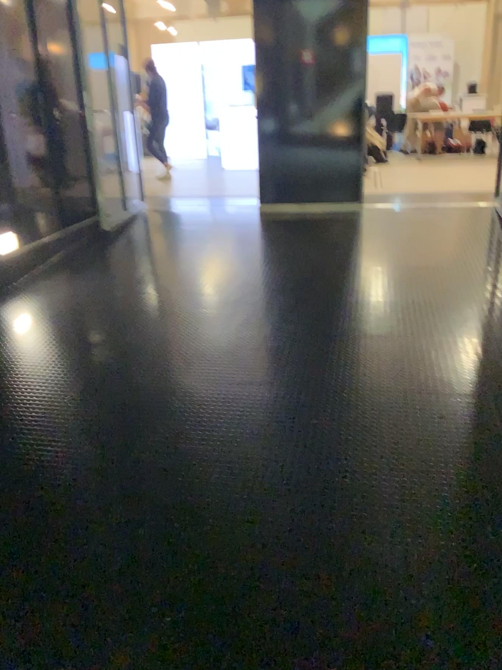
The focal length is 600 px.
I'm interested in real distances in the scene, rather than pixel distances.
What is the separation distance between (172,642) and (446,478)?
1161 millimetres

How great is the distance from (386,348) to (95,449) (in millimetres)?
1623

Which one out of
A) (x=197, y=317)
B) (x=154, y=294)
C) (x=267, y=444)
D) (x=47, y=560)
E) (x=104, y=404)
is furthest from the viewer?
(x=154, y=294)

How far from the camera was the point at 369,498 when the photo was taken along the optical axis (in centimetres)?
219

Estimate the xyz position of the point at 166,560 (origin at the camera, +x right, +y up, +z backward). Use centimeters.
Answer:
(-28, -73, -196)

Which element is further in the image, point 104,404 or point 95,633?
point 104,404

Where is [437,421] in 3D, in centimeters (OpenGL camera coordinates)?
(80, -37, -260)

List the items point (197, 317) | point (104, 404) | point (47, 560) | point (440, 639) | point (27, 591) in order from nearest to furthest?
point (440, 639), point (27, 591), point (47, 560), point (104, 404), point (197, 317)

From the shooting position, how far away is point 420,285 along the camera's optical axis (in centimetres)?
409

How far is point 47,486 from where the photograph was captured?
2.33m

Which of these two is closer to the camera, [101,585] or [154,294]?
[101,585]

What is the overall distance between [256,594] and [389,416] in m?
1.13

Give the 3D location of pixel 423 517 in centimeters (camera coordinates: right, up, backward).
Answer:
(59, -63, -208)

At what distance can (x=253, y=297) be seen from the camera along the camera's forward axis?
13.3 ft

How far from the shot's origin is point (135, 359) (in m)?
3.31

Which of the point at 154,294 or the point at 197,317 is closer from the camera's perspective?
the point at 197,317

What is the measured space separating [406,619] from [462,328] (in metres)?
2.06

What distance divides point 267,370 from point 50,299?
197cm

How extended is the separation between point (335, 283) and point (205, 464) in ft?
7.07

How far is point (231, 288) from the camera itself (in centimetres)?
423

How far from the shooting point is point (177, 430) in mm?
2647

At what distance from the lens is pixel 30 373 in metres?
3.22

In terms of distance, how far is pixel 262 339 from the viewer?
3455 mm
